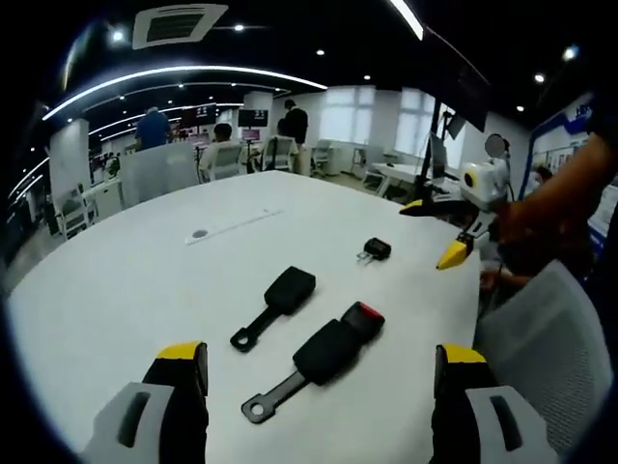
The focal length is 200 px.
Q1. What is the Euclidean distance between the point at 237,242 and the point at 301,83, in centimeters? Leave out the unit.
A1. 596.7

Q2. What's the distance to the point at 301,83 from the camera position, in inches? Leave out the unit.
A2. 170.5

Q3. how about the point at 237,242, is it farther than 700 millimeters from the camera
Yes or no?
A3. no

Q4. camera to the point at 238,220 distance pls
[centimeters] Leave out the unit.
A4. 50.6

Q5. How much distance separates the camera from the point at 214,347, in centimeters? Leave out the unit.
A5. 20.6

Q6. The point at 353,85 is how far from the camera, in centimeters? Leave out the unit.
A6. 382.7

